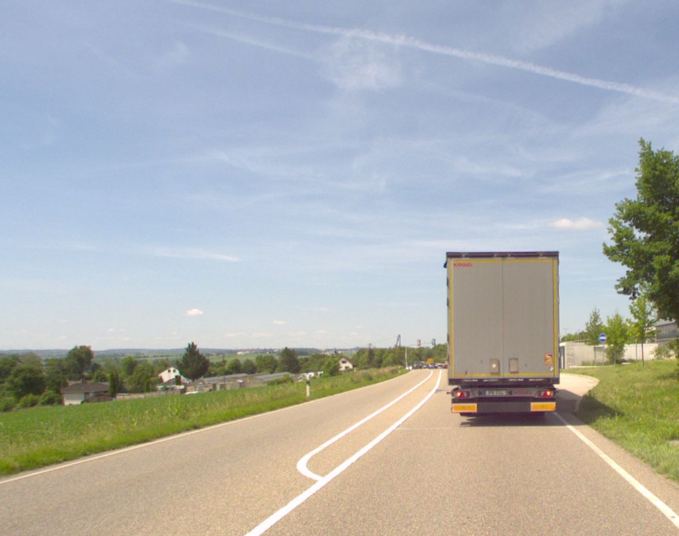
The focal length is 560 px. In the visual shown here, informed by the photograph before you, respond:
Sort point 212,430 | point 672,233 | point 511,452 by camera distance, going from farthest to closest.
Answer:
point 672,233
point 212,430
point 511,452

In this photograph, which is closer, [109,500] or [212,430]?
[109,500]

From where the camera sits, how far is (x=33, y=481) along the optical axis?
8967 mm

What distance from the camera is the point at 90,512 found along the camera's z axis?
6.58 metres

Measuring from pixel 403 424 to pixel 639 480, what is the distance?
24.2 ft

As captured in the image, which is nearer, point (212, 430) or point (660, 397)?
point (212, 430)

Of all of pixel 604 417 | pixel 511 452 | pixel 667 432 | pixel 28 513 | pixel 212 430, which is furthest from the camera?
pixel 212 430

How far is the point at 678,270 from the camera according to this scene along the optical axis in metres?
19.0

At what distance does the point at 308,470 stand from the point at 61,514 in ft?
9.08

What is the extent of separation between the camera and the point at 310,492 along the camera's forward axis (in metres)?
6.48

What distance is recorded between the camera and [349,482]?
6865 mm

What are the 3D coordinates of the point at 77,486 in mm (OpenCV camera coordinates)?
(-3321, 2891, 8190)

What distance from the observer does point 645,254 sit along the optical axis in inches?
805

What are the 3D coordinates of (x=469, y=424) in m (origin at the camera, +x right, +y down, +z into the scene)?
(2.91, 3.46, 12.16)

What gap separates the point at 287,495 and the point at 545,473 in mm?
3199

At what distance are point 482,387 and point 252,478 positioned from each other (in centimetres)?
839

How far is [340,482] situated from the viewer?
6.88 metres

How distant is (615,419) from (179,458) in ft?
28.9

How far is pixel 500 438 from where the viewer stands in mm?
9934

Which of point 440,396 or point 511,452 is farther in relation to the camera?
point 440,396

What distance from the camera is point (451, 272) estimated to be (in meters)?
12.4

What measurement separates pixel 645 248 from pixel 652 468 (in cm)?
1645

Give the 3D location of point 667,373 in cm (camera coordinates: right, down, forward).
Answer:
(1601, 486, 2426)
